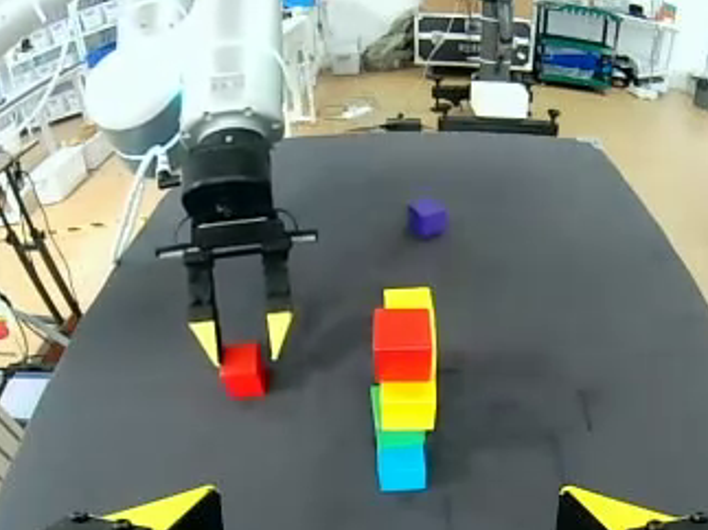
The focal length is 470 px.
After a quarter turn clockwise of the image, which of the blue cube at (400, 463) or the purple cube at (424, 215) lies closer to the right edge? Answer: The purple cube
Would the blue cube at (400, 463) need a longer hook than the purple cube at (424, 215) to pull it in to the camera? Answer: No
